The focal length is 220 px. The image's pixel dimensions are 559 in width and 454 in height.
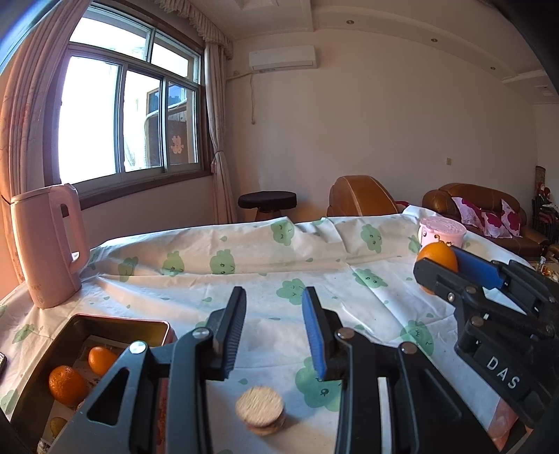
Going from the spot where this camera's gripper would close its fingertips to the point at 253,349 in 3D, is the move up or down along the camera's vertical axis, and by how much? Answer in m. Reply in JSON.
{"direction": "down", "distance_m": 0.081}

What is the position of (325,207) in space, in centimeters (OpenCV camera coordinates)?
(61.8, -36.8, 245.6)

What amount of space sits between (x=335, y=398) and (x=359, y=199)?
125.1 cm

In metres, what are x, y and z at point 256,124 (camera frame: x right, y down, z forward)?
(-0.199, -1.358, 2.270)

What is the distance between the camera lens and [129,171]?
1193 mm

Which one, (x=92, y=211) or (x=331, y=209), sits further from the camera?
(x=331, y=209)

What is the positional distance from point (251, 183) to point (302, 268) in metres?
2.319

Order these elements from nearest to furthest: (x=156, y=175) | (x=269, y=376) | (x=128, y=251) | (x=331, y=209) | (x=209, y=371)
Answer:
(x=209, y=371) → (x=269, y=376) → (x=128, y=251) → (x=156, y=175) → (x=331, y=209)

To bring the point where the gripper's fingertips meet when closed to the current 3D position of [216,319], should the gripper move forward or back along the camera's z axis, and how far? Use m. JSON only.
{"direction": "back", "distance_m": 0.041}

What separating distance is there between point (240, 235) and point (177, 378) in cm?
33.9

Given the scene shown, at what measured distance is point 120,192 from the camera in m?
1.081

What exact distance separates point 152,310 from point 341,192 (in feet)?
5.077

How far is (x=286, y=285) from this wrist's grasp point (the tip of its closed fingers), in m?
0.196

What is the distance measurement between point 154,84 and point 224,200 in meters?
1.453

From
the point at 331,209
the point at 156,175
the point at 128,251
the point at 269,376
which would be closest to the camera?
the point at 269,376

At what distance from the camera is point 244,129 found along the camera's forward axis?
2.316 metres

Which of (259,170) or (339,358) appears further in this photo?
(259,170)

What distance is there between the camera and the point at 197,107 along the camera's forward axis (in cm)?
188.6

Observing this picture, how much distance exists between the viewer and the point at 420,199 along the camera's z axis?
214.8cm

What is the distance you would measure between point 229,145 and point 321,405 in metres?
2.580

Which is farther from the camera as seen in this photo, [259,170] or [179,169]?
[259,170]

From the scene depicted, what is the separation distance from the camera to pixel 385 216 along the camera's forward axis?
0.443m

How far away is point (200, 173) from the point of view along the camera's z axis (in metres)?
2.028

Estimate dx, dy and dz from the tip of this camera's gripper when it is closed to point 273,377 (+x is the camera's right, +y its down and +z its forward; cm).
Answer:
(0.0, 9.3, 3.8)

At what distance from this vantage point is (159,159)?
1575 millimetres

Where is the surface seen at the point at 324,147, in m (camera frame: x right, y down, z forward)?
(0.581, -1.039, 2.220)

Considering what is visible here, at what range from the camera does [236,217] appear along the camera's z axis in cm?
246.8
